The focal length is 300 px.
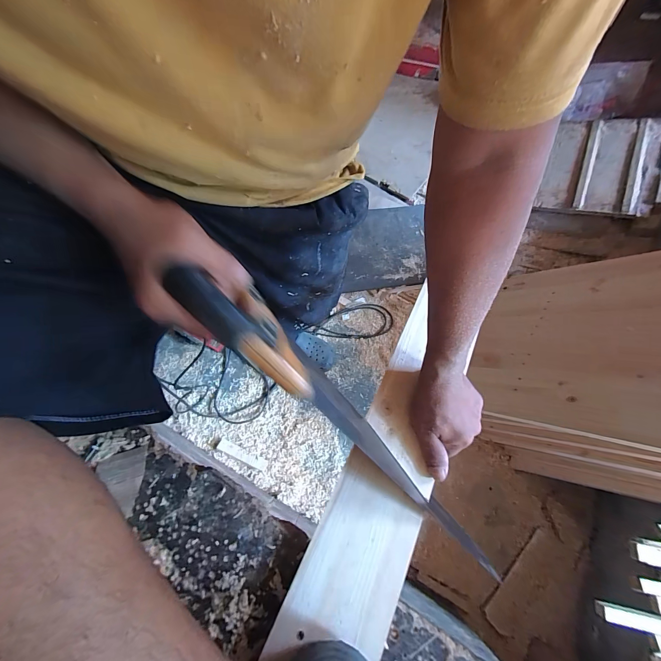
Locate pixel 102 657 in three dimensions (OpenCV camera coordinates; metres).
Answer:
(-0.129, 0.185, 0.168)

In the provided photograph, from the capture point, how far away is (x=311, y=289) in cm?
56.5

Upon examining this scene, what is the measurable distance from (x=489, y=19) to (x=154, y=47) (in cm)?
18.0

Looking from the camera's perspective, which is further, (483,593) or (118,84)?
(483,593)

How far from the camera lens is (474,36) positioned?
170 millimetres

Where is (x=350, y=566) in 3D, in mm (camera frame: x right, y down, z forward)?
(20, 237, 298)

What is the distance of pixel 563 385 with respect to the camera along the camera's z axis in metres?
0.82

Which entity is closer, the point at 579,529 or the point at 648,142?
the point at 579,529

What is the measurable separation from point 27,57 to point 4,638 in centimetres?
30.5

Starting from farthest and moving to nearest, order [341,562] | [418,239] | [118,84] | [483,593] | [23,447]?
[418,239], [483,593], [341,562], [23,447], [118,84]

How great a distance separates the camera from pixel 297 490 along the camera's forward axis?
98.6cm

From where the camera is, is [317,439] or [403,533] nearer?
[403,533]

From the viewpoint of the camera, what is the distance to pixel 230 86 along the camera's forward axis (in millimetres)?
189

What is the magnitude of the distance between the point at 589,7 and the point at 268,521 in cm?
45.9

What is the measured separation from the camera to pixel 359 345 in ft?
4.04

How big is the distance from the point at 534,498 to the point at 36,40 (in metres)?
1.36

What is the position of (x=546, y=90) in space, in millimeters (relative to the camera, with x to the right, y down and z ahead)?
(133, -147, 182)

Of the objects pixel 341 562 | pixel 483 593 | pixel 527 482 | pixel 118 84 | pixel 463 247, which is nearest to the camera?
pixel 118 84

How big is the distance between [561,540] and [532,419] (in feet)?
1.39

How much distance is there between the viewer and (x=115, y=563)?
0.640 feet

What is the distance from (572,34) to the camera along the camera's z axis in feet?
0.53

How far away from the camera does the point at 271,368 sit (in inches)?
9.24

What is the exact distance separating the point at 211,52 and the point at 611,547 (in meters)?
1.32
